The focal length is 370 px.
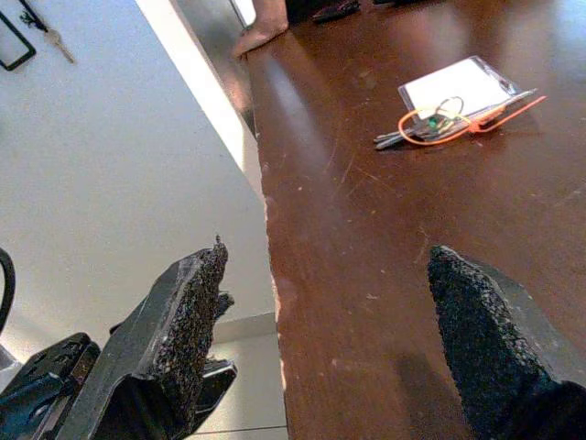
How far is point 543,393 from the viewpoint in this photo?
0.06 m

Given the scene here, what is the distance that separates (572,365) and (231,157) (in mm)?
704

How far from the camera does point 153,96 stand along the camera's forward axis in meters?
0.68

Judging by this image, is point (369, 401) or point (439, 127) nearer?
point (369, 401)

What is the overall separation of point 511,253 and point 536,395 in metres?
0.10

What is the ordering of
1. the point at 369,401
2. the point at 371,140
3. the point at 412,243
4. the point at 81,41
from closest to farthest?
the point at 369,401
the point at 412,243
the point at 371,140
the point at 81,41

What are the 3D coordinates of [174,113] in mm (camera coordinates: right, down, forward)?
(-222, -189, 697)

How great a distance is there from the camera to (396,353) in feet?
0.50

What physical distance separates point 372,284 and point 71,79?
0.73m

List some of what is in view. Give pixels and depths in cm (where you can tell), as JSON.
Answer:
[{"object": "small dark fitting", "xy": [14, 41]}, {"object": "hanging key", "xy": [57, 39], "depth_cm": 64.7}]

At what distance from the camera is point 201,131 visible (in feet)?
2.33

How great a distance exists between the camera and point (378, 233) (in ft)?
0.70

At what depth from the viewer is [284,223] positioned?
26.0cm

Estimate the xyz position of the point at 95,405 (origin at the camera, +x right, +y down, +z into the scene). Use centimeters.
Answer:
(-3.3, 3.2, 6.2)

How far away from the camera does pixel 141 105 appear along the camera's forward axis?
69.6 cm

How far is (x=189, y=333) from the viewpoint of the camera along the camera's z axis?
80 millimetres

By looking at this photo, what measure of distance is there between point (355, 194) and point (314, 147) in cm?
8.6

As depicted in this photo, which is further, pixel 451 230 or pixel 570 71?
pixel 570 71
